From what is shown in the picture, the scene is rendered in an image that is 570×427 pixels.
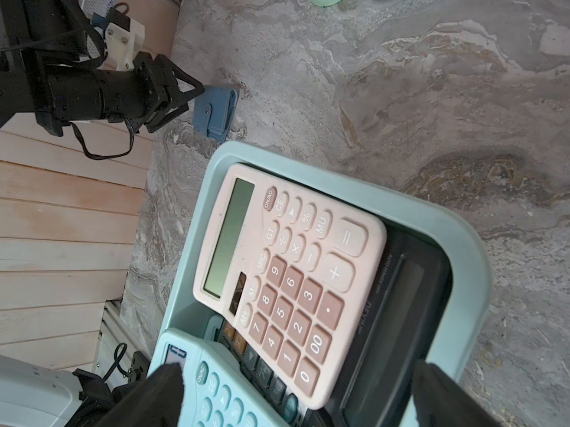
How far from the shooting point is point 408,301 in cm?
14.8

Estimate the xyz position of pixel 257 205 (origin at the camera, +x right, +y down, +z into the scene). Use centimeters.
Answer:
(-2.2, -0.6, 23.3)

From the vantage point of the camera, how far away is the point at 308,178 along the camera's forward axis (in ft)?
0.58

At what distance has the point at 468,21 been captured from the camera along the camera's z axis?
0.26 m

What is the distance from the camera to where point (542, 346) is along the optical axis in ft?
0.66

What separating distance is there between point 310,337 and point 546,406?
0.587 ft

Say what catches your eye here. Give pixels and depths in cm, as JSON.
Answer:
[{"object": "blue snap wallet", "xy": [215, 109], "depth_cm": 50.4}, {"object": "pink calculator", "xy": [287, 280], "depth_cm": 20.2}, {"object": "light aqua storage box", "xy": [473, 271], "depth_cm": 11.5}, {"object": "blue calculator", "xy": [232, 416], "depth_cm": 21.5}]

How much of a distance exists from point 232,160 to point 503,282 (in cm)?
23.7

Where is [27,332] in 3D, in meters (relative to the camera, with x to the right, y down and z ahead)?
(-0.543, 0.235, 0.644)

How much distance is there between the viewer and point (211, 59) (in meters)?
0.56

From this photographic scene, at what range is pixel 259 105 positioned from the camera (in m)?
0.45

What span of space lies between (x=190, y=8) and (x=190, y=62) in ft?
0.42

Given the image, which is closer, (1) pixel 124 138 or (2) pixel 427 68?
(2) pixel 427 68

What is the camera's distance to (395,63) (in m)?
0.30

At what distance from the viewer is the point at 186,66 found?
626 mm

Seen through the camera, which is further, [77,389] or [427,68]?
[77,389]

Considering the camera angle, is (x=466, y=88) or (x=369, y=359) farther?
(x=466, y=88)

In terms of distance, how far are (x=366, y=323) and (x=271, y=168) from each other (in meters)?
0.11
